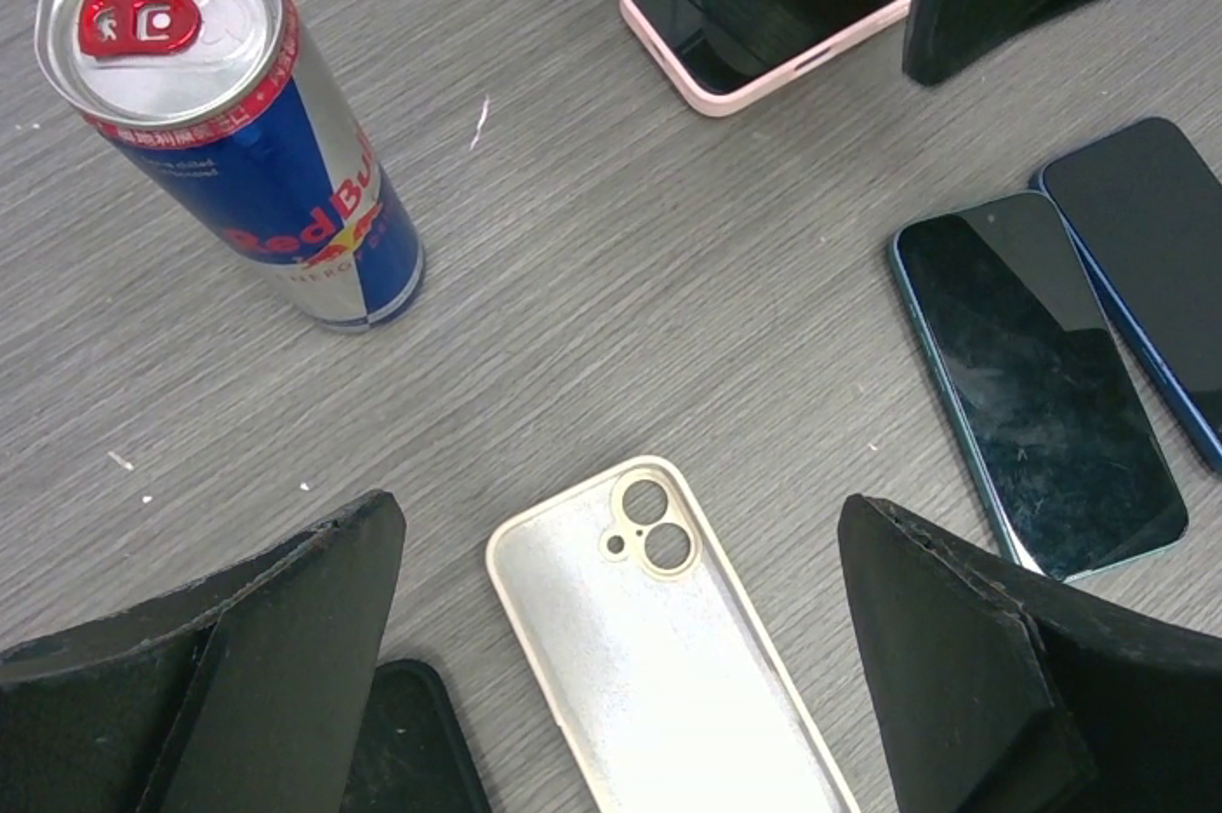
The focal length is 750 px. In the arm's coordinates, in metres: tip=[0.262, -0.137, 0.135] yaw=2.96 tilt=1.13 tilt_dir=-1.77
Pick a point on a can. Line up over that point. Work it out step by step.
Can: pixel (193, 77)
Spot straight below the gripper: (627, 558)
Offset right in the picture ≈ -0.095 m
Offset up in the picture ≈ 0.092 m
Picture right, in the arm's axes = (cos(yaw), sin(yaw)) = (cos(2.96), sin(2.96)) = (-0.984, 0.181)
Picture up, in the arm's axes = (-sin(yaw), cos(yaw)) = (-0.181, -0.984)
Move = offset right × picture right + offset up × picture up = -0.095 × (-0.984, 0.181) + 0.092 × (-0.181, -0.984) = (0.077, -0.108) m
Goal = tip + move = (0.262, -0.137) + (0.077, -0.108) = (0.339, -0.245) m
Distance to move = √(0.077² + (-0.108)²) = 0.133 m
Already lined up (within 0.02 m)? 0.133 ≥ 0.02, so no
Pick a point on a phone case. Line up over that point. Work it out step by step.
Phone case: pixel (690, 730)
Spot straight below the gripper: (627, 558)
Offset right in the picture ≈ 0.022 m
Offset up in the picture ≈ -0.058 m
Picture right, in the arm's axes = (cos(yaw), sin(yaw)) = (cos(2.96), sin(2.96)) = (-0.984, 0.181)
Picture up, in the arm's axes = (-sin(yaw), cos(yaw)) = (-0.181, -0.984)
Move = offset right × picture right + offset up × picture up = 0.022 × (-0.984, 0.181) + (-0.058) × (-0.181, -0.984) = (-0.011, 0.061) m
Goal = tip + move = (0.262, -0.137) + (-0.011, 0.061) = (0.251, -0.076) m
Distance to move = √((-0.011)² + 0.061²) = 0.062 m
Already lined up (within 0.02 m)? 0.062 ≥ 0.02, so no
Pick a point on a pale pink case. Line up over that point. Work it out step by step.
Pale pink case: pixel (715, 105)
Spot straight below the gripper: (627, 558)
Offset right in the picture ≈ 0.035 m
Offset up in the picture ≈ 0.179 m
Picture right, in the arm's axes = (cos(yaw), sin(yaw)) = (cos(2.96), sin(2.96)) = (-0.984, 0.181)
Picture up, in the arm's axes = (-sin(yaw), cos(yaw)) = (-0.181, -0.984)
Move = offset right × picture right + offset up × picture up = 0.035 × (-0.984, 0.181) + 0.179 × (-0.181, -0.984) = (-0.067, -0.170) m
Goal = tip + move = (0.262, -0.137) + (-0.067, -0.170) = (0.195, -0.307) m
Distance to move = √((-0.067)² + (-0.170)²) = 0.183 m
Already lined up (within 0.02 m)? 0.183 ≥ 0.02, so no
